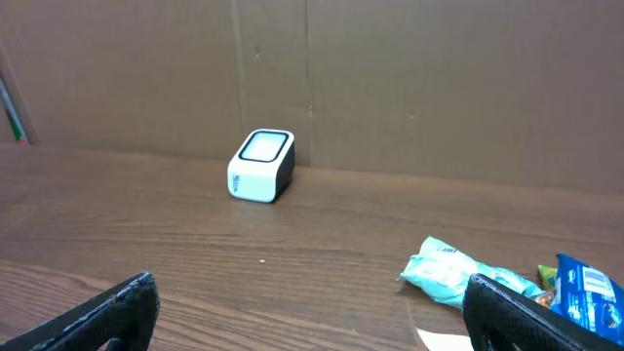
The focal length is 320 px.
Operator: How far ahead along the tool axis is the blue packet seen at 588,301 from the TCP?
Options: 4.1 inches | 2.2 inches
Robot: 4.1 inches
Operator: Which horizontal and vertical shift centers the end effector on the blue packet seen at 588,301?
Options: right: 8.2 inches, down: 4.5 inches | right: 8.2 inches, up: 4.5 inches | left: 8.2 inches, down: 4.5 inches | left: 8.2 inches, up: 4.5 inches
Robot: right: 8.2 inches, down: 4.5 inches
